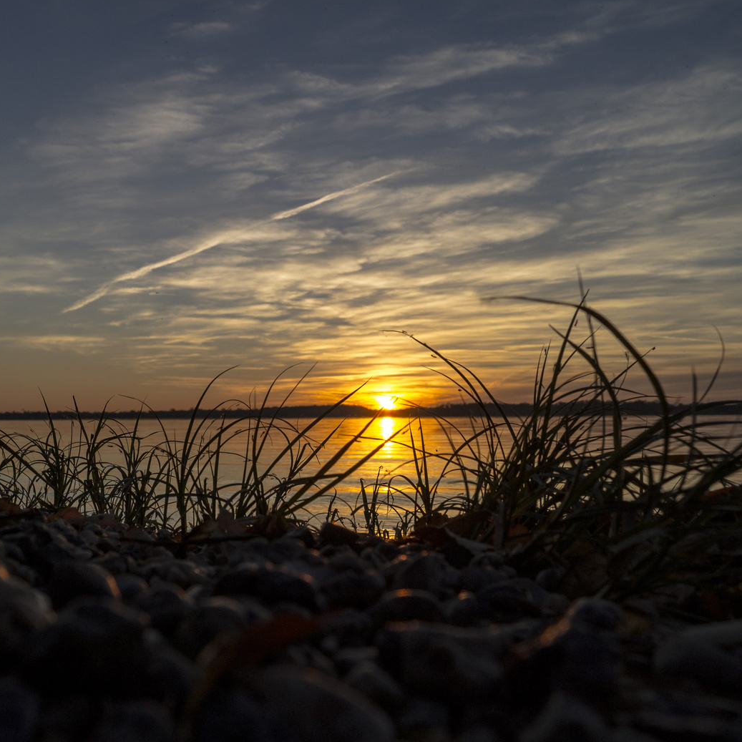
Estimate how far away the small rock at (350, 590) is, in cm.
38.7
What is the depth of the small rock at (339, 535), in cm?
62.8
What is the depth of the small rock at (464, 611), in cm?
38.3
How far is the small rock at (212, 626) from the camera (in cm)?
30.3
